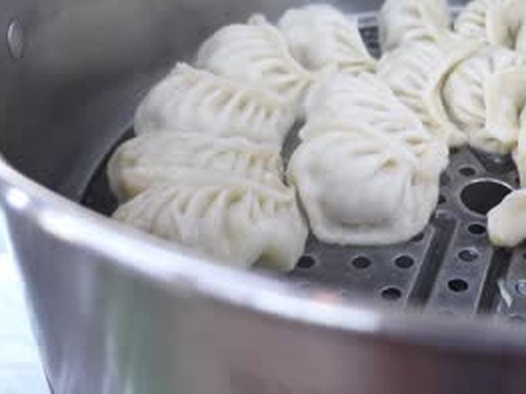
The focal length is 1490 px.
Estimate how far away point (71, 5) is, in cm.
64.9
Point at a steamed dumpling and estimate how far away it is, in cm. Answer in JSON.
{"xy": [223, 221], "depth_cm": 58.0}
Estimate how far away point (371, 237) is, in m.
0.603
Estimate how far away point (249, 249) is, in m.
0.577
